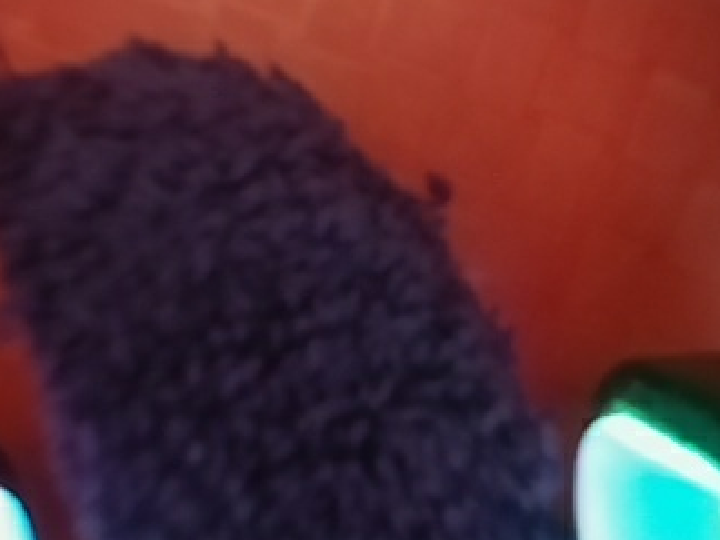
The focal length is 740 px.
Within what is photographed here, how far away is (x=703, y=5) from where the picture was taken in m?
0.07

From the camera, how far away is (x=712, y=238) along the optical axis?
0.08 meters

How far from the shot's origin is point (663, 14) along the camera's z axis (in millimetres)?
74

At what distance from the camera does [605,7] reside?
0.241 ft

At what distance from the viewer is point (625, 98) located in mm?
76

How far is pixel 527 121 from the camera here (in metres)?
0.08

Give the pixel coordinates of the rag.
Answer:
(285, 407)

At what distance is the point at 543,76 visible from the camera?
75 millimetres
